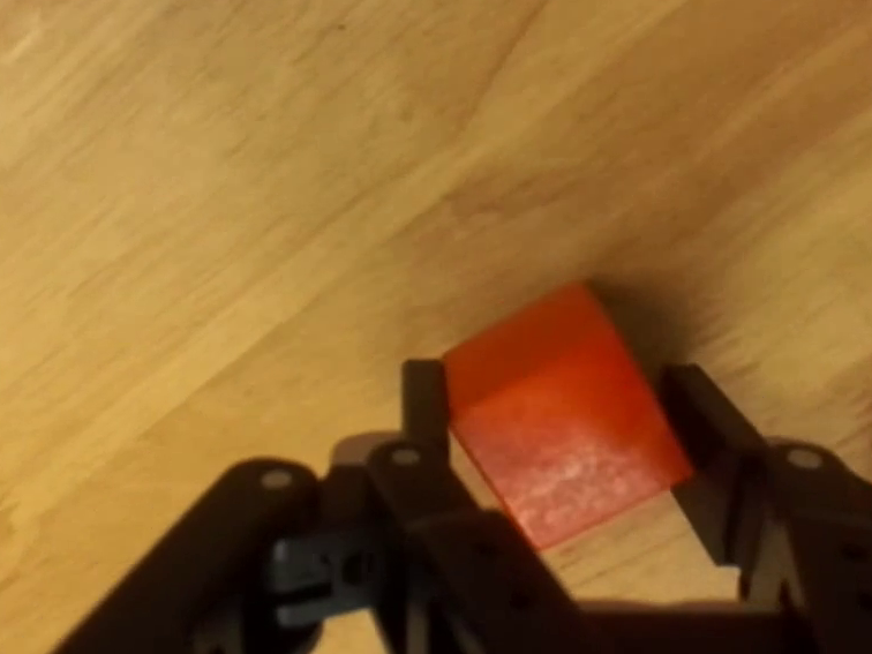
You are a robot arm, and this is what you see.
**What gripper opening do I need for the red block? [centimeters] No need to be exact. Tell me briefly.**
The width across the red block works out to 3 cm.

